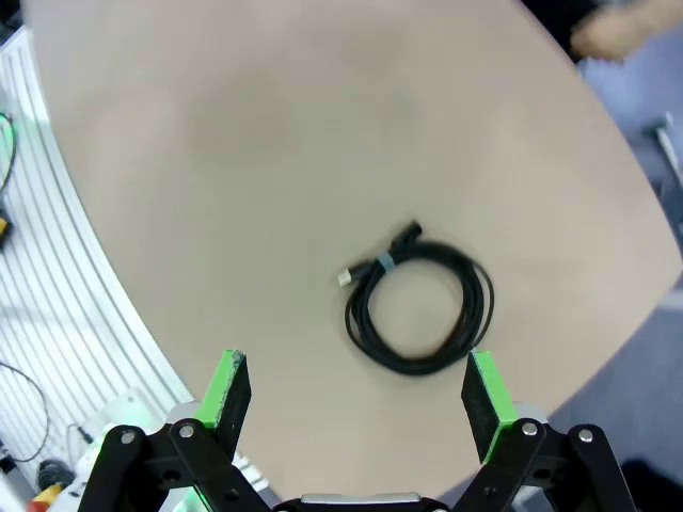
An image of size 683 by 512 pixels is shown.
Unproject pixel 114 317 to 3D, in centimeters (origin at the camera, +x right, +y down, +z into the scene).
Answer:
(-34.6, 8.0, 51.4)

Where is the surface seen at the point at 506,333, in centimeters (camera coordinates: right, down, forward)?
(17.1, 7.2, 37.9)

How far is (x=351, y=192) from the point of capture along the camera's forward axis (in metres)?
0.377

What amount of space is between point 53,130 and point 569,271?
2.109ft

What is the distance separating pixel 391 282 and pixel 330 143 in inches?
5.97

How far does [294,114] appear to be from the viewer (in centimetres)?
37.8

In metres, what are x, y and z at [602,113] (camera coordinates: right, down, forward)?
(0.330, -0.192, 0.389)

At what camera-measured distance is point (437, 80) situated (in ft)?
1.258

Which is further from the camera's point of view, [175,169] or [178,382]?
[178,382]

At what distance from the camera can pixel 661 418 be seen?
1.261 metres

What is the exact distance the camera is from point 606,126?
388 millimetres

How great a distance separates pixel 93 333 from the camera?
512 mm

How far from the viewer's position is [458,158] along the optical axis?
38.1cm

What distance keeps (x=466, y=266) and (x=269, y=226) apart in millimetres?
197

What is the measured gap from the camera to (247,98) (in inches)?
14.87

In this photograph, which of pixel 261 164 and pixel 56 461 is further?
pixel 56 461

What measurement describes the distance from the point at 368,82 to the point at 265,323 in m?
0.273

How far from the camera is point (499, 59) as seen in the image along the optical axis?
0.387m

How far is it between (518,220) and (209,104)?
353mm

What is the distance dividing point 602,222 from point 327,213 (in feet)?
1.055

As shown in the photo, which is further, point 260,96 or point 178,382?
point 178,382
